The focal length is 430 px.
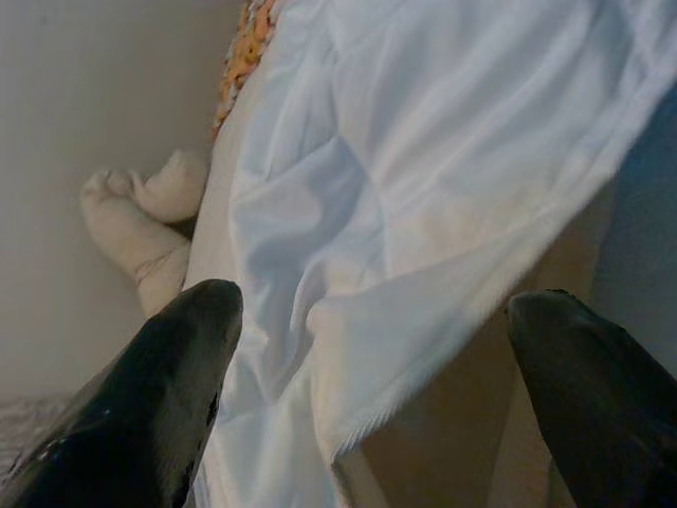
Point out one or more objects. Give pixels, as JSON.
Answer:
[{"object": "pale stuffed toy", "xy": [143, 217]}]

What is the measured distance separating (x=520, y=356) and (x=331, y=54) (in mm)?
189

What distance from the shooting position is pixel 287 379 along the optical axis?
0.21 meters

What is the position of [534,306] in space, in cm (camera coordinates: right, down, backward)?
(4.2, 1.2, -9.3)

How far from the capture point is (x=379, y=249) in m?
0.17

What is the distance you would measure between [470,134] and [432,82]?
1.21 inches

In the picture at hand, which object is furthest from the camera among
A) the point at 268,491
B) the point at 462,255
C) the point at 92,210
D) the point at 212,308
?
the point at 92,210

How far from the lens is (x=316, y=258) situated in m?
0.20

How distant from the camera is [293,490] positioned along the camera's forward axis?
0.598 feet

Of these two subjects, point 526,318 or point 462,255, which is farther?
point 462,255

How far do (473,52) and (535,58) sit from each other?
0.076ft

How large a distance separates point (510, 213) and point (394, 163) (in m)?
0.06

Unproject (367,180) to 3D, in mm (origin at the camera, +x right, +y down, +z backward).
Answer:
(11, -32, -188)

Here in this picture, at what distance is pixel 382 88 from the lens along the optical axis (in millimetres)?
188

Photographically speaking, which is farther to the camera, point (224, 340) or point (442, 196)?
point (442, 196)

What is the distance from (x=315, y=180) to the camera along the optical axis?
0.21m

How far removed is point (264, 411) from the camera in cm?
22.1

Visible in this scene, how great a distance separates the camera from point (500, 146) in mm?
141
